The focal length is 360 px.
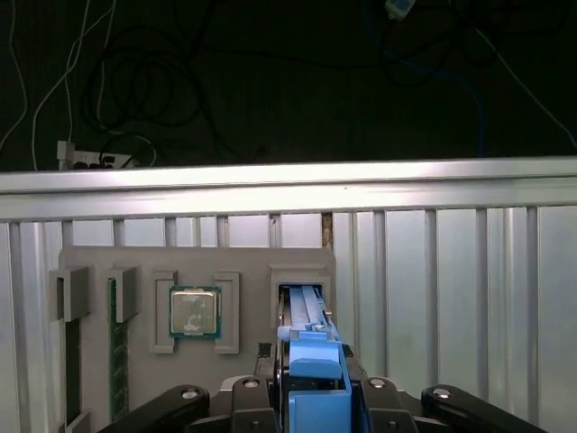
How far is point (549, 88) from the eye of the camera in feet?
3.601

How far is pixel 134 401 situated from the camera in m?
0.264

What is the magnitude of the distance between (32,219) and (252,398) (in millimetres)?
254

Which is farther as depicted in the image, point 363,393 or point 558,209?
point 558,209

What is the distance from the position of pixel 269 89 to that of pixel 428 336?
0.944m

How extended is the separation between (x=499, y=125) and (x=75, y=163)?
4.244 ft

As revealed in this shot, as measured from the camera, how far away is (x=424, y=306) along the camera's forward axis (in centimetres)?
27.4

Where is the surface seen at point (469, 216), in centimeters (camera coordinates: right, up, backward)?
(13.9, 0.4, -27.3)

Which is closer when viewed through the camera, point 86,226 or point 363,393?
point 363,393

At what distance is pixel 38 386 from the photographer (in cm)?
27.0

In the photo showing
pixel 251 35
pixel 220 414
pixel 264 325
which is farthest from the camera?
pixel 251 35

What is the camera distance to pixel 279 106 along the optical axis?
1070mm

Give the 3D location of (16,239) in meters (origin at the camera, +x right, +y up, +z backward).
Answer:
(-0.207, -0.014, -0.268)

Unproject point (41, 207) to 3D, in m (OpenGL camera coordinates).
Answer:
(-0.187, 0.010, -0.268)

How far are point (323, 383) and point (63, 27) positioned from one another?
132.9 centimetres

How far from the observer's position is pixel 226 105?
3.500ft

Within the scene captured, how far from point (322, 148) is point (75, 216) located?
87.8 centimetres

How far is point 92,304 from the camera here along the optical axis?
0.850ft

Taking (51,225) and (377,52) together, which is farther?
(377,52)

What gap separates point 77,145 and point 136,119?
0.195 metres

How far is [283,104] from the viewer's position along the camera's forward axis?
1.070 meters

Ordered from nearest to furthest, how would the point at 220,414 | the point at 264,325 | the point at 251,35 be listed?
1. the point at 220,414
2. the point at 264,325
3. the point at 251,35

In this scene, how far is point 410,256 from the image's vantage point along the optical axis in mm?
273
